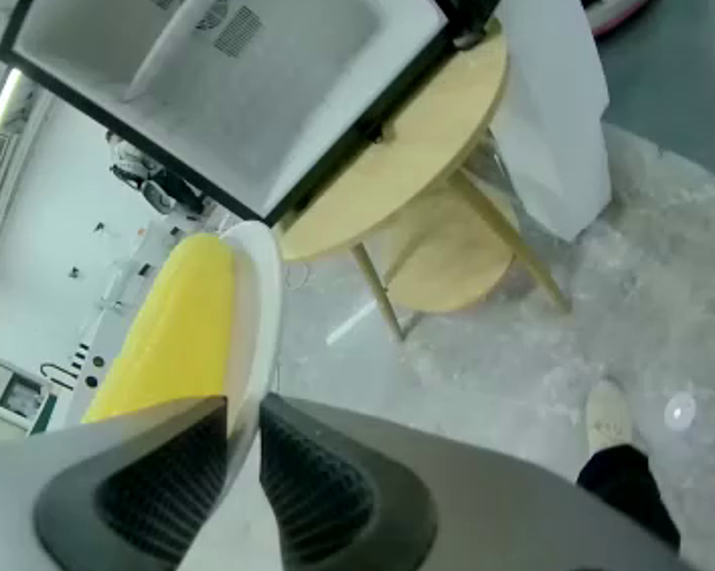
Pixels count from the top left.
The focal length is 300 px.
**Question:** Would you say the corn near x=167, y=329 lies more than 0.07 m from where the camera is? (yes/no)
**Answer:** Yes.

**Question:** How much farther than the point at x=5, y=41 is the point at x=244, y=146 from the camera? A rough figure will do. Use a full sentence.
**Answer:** The front-to-back separation from the point at x=5, y=41 back to the point at x=244, y=146 is 0.40 m.

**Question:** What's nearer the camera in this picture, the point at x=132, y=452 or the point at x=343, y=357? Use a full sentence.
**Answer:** Between the point at x=132, y=452 and the point at x=343, y=357, the one closer to the camera is the point at x=132, y=452.

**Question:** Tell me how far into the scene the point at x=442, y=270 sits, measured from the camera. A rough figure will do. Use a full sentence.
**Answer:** The depth of the point at x=442, y=270 is 0.79 m.

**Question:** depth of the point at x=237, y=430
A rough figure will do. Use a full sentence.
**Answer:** The z-distance from the camera to the point at x=237, y=430 is 0.11 m.

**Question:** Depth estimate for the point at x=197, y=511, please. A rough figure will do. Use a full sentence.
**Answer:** The camera is separated from the point at x=197, y=511 by 0.09 m.

